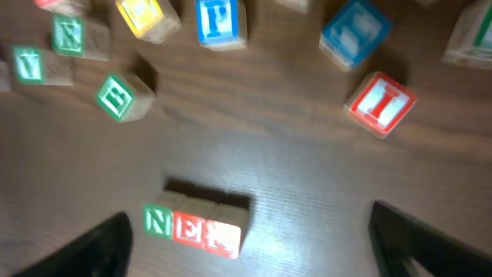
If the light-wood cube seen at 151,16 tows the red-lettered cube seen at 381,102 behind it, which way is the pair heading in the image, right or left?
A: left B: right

A

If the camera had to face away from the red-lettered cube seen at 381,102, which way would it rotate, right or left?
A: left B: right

A

